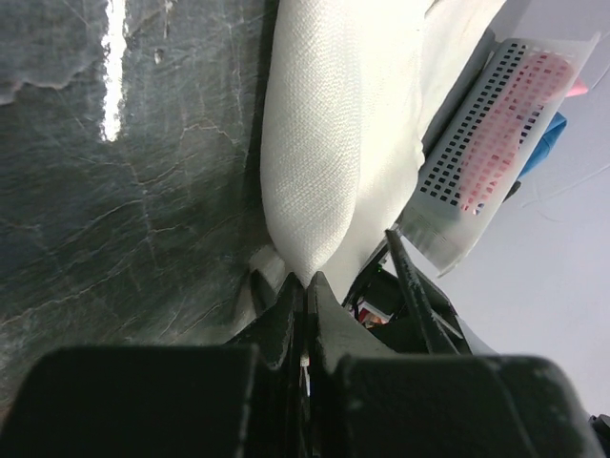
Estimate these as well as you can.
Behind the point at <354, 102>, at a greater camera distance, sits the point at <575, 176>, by fifty-six centimetres.
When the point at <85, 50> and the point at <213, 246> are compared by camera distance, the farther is the point at <213, 246>.
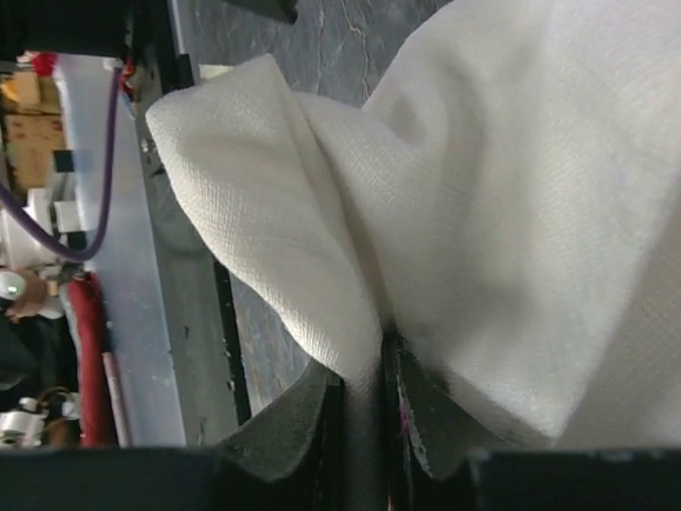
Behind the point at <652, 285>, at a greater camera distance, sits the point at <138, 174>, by thirty-two centimetres.
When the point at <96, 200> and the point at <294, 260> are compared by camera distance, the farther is the point at <96, 200>.
